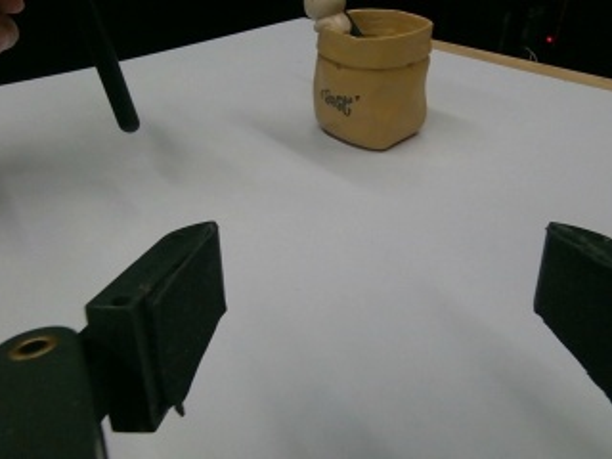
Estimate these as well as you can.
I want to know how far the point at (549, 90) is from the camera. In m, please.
0.355 m

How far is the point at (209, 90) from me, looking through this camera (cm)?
40.4 cm

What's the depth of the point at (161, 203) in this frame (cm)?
26.0 cm

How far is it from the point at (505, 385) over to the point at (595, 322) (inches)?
3.2 in

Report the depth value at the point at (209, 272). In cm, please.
9.2 cm

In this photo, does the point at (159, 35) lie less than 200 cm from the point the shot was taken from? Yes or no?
yes

